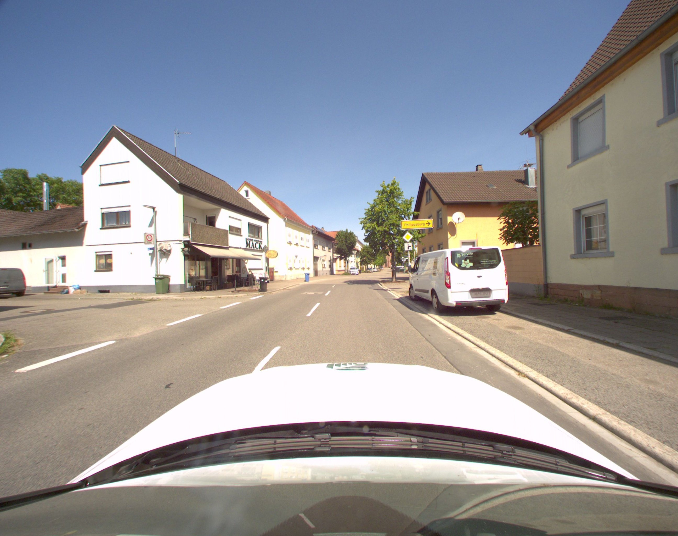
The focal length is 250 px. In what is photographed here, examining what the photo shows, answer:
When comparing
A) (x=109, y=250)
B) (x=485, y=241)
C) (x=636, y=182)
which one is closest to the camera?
(x=636, y=182)

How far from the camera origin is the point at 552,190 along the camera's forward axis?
9.16m

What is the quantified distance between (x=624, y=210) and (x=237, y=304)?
13.2 meters

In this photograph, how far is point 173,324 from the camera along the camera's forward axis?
7.15 meters

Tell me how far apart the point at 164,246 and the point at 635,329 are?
1922cm

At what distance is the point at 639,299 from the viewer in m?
6.43

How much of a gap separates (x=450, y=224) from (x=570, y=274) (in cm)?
1155

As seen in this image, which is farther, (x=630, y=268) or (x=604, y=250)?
(x=604, y=250)

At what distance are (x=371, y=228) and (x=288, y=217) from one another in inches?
576

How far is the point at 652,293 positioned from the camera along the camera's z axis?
6163 mm

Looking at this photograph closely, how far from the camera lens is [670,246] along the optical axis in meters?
5.83

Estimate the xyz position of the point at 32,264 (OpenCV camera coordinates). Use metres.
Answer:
(-21.97, -0.12, 17.92)

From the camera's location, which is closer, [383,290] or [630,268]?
[630,268]

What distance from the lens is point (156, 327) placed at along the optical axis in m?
6.75

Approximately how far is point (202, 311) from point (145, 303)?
14.6ft

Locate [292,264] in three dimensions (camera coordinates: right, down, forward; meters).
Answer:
(-6.30, -0.25, 31.12)

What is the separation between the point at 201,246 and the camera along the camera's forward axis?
16.4 m

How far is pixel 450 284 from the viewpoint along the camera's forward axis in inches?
273

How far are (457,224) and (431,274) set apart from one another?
13202mm

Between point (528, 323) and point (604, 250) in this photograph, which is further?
point (604, 250)

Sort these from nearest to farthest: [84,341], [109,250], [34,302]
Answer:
1. [84,341]
2. [34,302]
3. [109,250]

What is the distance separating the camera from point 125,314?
8704 millimetres

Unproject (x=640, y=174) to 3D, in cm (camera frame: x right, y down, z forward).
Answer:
(746, -228, 638)
